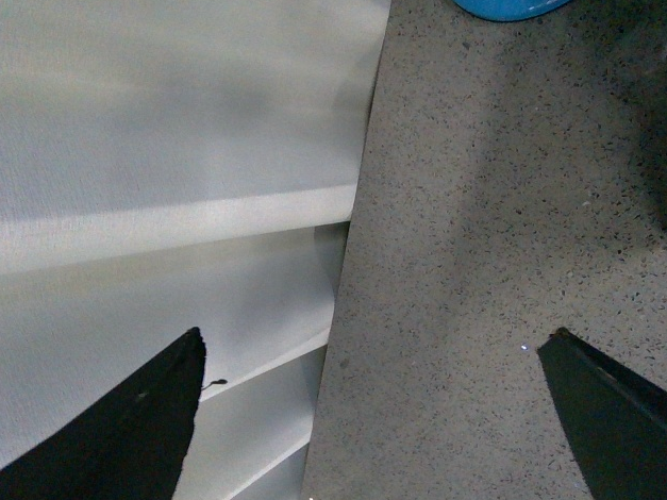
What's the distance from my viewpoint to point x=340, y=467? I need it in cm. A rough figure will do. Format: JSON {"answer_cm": 46}
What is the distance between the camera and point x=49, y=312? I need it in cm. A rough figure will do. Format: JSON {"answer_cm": 24}
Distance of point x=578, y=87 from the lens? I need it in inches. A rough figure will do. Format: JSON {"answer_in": 10}
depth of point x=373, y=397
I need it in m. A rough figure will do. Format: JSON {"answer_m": 0.41}
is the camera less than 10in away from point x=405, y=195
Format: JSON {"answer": false}
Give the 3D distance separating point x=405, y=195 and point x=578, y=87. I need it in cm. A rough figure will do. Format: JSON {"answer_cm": 14}
